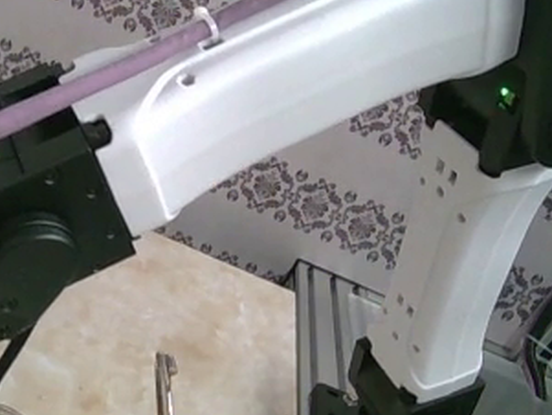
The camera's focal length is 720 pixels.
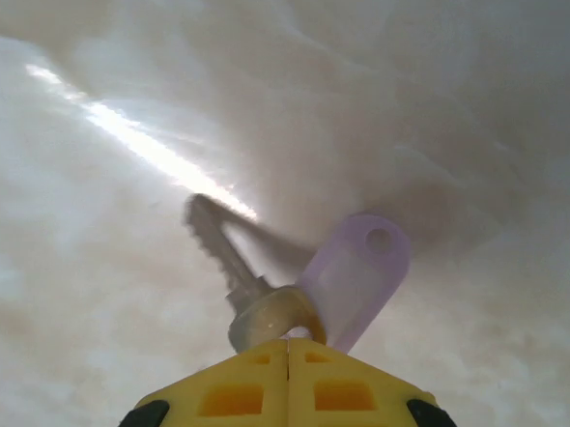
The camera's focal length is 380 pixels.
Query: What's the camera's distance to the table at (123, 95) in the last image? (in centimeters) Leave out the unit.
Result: 9.2
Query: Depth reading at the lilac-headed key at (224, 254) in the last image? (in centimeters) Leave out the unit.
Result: 11.3
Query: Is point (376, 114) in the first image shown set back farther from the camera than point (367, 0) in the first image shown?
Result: yes
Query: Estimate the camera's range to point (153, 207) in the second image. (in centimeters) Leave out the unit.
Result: 10.7
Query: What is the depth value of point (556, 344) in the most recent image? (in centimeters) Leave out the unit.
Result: 11.7
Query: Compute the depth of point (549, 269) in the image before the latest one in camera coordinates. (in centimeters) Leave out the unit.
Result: 86.6
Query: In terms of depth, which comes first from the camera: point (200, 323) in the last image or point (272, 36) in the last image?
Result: point (272, 36) in the last image
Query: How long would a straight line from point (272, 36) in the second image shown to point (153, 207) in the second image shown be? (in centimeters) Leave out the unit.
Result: 5.6
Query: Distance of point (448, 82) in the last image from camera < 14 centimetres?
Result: yes
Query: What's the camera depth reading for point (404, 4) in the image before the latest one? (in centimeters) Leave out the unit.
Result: 28.0
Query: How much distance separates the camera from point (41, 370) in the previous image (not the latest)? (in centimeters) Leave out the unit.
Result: 53.4
